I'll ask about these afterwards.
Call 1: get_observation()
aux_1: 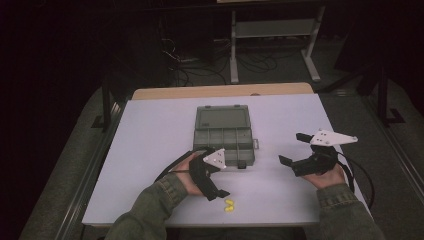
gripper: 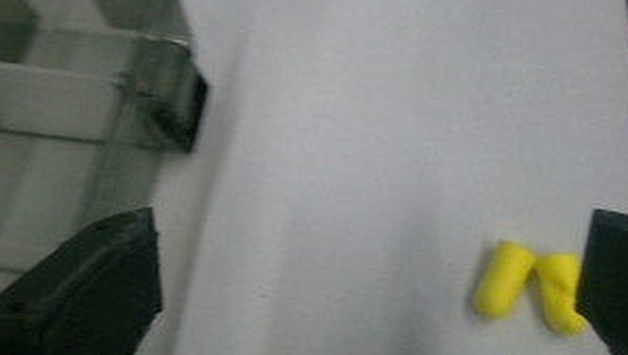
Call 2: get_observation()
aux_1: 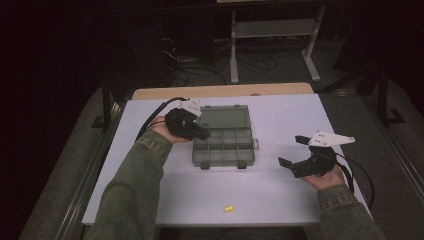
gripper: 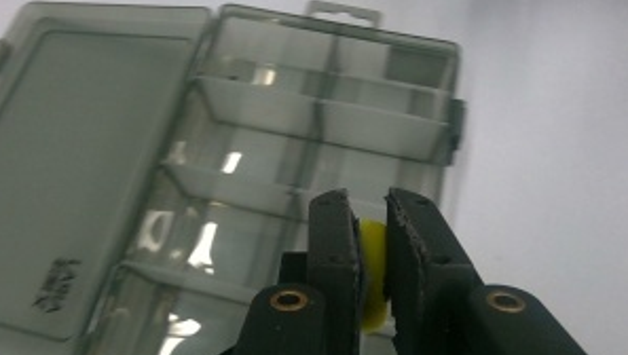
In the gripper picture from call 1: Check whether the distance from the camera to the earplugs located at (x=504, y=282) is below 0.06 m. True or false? false
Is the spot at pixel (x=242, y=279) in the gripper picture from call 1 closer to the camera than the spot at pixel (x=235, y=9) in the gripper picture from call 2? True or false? true
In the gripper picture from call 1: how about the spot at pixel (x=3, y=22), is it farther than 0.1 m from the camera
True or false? true
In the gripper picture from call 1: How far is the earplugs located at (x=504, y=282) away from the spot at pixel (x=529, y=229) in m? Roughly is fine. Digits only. 0.03
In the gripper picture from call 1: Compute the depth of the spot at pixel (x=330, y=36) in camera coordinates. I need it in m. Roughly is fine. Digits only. 0.19
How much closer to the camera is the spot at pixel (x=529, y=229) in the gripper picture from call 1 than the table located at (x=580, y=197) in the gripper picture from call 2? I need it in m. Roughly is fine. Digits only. 0.09
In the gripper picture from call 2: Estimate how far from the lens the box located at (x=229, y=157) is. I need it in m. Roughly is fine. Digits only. 0.26
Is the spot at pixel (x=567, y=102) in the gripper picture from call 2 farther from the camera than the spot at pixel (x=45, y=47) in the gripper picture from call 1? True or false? true
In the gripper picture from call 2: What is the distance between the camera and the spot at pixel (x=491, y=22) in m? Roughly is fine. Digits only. 0.30
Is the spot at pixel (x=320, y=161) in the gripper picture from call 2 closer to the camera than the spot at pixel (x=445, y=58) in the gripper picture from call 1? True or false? false
